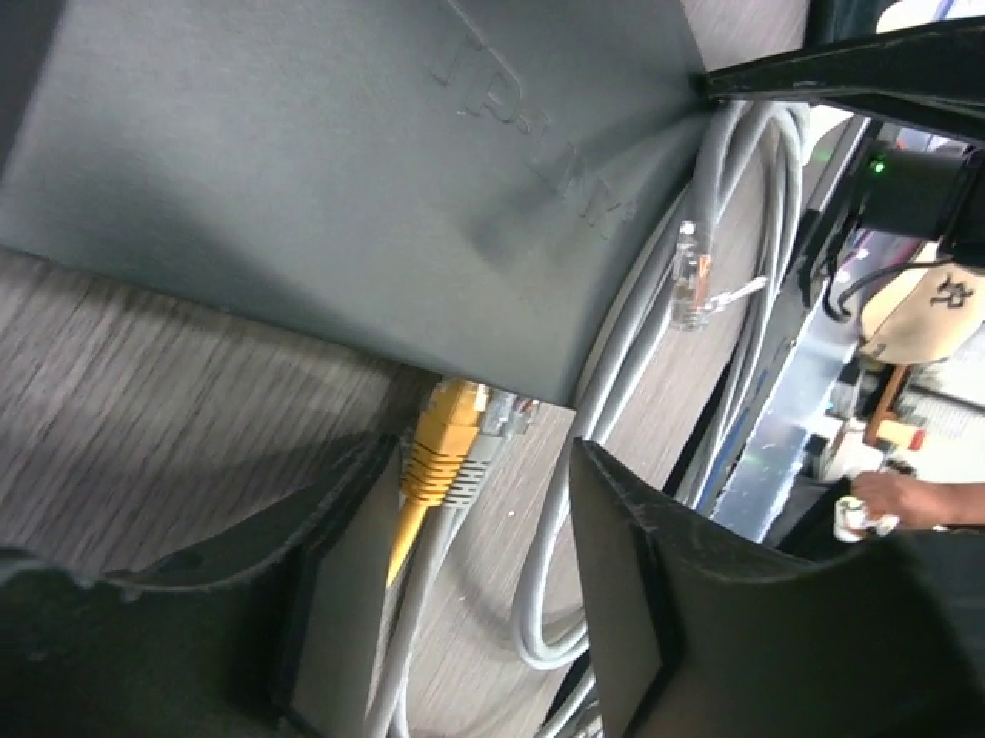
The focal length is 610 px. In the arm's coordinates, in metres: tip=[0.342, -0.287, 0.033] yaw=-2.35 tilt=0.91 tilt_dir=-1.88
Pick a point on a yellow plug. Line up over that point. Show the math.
Yellow plug: pixel (439, 452)
Going straight down, the gripper lands at: (480, 446)
Error right in the picture ≈ -0.016 m
Error up in the picture ≈ 0.008 m
Picture right, in the arm's axes = (cos(yaw), sin(yaw)) = (cos(-2.35), sin(-2.35)) = (-0.703, -0.711)
Picture up, in the arm's axes = (-sin(yaw), cos(yaw)) = (0.711, -0.703)
Move = error right * picture right + error up * picture up = -0.016 * (-0.703, -0.711) + 0.008 * (0.711, -0.703) = (0.017, 0.006) m
Target = tip + move = (0.342, -0.287) + (0.017, 0.006) = (0.359, -0.281) m
Length of the move = sqrt(0.017^2 + 0.006^2) = 0.018 m
Lined up before moving (within 0.02 m)? 0.018 < 0.02, so yes
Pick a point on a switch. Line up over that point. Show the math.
Switch: pixel (310, 171)
Going straight down, the gripper lands at: (480, 446)
Error right in the picture ≈ -0.043 m
Error up in the picture ≈ 0.073 m
Picture right, in the arm's axes = (cos(yaw), sin(yaw)) = (cos(-2.35), sin(-2.35)) = (-0.703, -0.711)
Picture up, in the arm's axes = (-sin(yaw), cos(yaw)) = (0.711, -0.703)
Move = error right * picture right + error up * picture up = -0.043 * (-0.703, -0.711) + 0.073 * (0.711, -0.703) = (0.082, -0.021) m
Target = tip + move = (0.342, -0.287) + (0.082, -0.021) = (0.424, -0.308) m
Length of the move = sqrt(0.082^2 + (-0.021)^2) = 0.085 m
Lined up before moving (within 0.02 m)? 0.085 >= 0.02, so no
